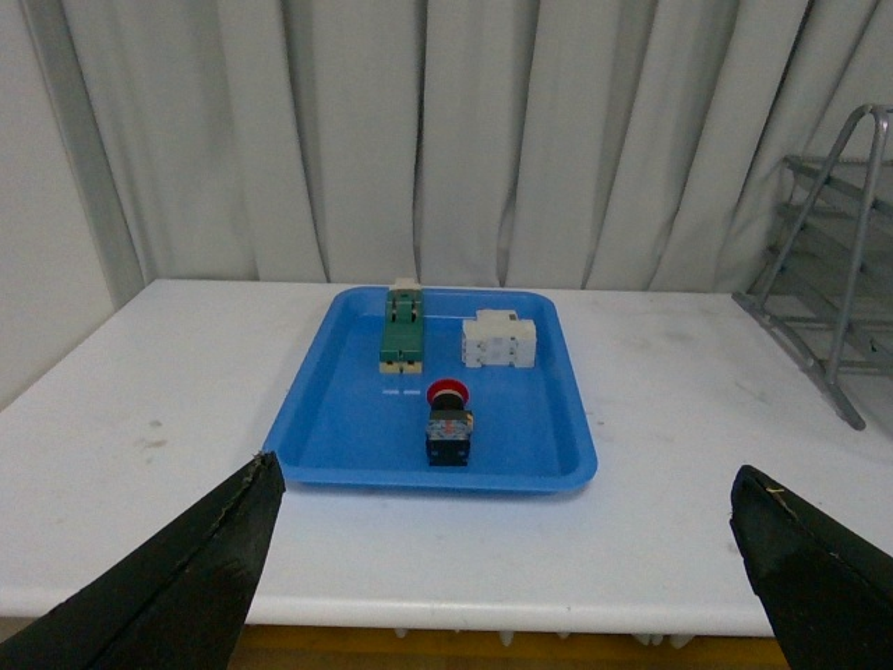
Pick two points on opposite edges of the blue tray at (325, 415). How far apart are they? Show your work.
Real size ≈ 27.0 cm
Edge pixels: (293, 385), (580, 395)
Apparent size = sqrt((580 - 293)^2 + (395 - 385)^2) = 287 px
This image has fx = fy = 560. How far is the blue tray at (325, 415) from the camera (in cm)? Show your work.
Distance = focal length * real size / apparent size = 560 * 27.0 / 287 = 52.7 cm
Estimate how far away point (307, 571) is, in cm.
38.6
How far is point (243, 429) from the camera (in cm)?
51.4
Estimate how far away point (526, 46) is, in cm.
59.6
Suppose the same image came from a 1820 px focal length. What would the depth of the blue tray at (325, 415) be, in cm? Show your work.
Distance = focal length * real size / apparent size = 1820 * 27.0 / 287 = 171.2 cm
